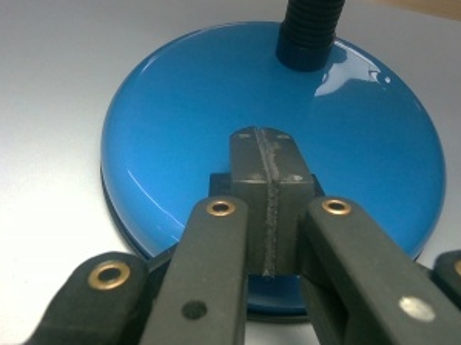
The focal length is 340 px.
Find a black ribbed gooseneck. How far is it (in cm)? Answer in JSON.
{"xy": [312, 14], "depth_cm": 13.4}
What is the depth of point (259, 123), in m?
0.130
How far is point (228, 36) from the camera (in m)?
0.159
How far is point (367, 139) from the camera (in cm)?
13.1
